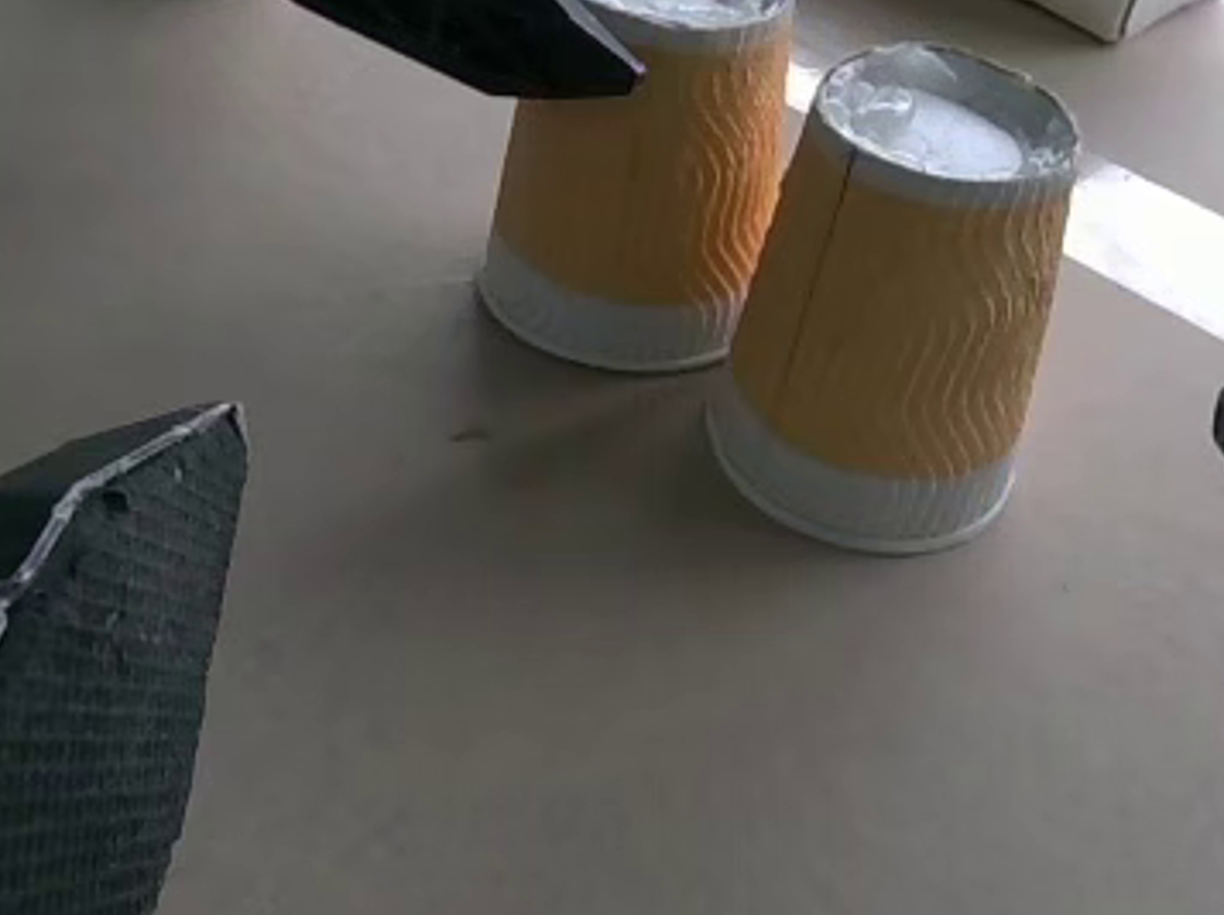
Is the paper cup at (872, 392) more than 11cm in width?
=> no
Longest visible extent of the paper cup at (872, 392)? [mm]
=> Looks like 101mm.
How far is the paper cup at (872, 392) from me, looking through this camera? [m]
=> About 0.26m.
